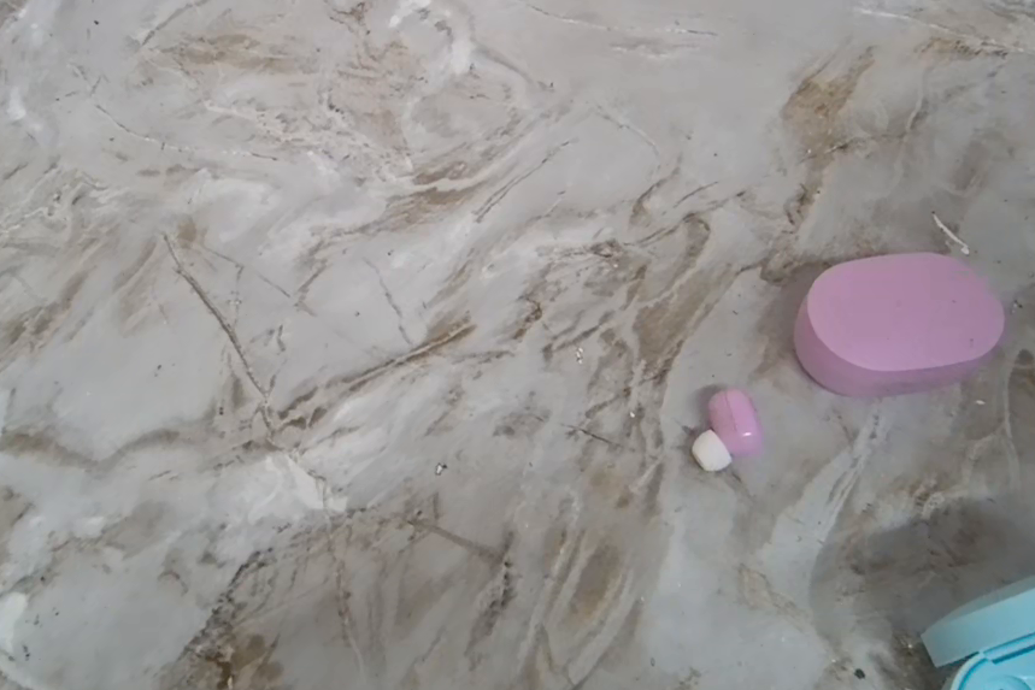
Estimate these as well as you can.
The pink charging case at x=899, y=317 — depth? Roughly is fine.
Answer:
The z-distance from the camera to the pink charging case at x=899, y=317 is 26 cm.
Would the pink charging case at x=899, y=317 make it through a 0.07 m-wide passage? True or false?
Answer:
true
